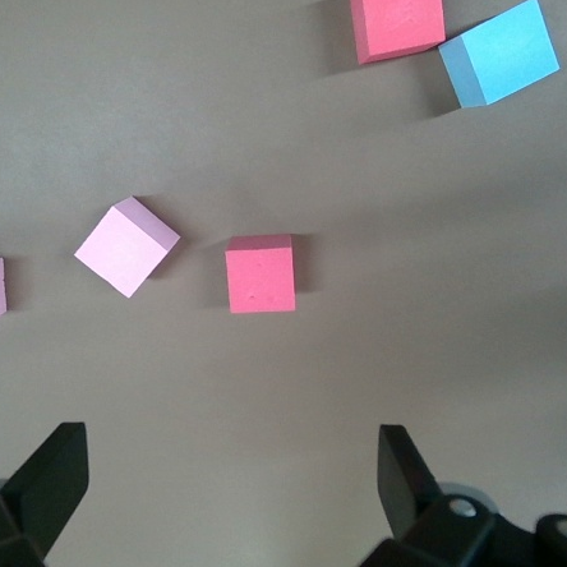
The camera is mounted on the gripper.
1. Suppose the light blue block @ x=502, y=55 and the bright pink block @ x=261, y=259 switched positions. On which side of the bright pink block @ x=261, y=259 would the light blue block @ x=502, y=55 then be, right or left?
left
2. Would the left-right distance between the bright pink block @ x=261, y=259 and the light blue block @ x=502, y=55 start shrinking if the bright pink block @ x=261, y=259 rolled toward the left of the picture?
no
